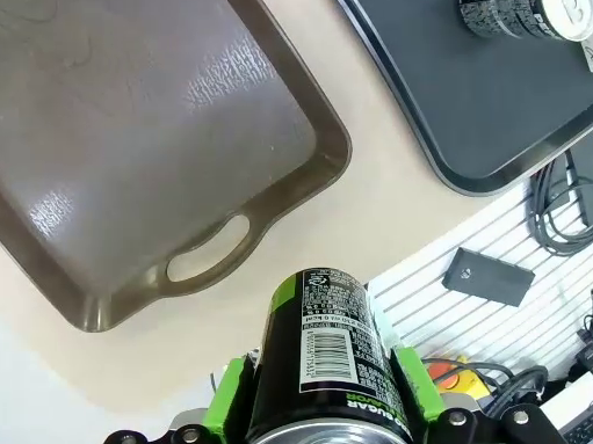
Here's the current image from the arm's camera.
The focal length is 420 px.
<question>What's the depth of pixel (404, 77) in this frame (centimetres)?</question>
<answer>~31.5cm</answer>
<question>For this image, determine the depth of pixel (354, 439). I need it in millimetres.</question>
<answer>~90mm</answer>
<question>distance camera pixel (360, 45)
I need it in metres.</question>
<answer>~0.305m</answer>
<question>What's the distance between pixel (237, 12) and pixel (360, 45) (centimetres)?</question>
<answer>~9.7cm</answer>
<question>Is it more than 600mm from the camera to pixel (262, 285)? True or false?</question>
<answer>false</answer>
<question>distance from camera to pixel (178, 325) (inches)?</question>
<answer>~14.8in</answer>
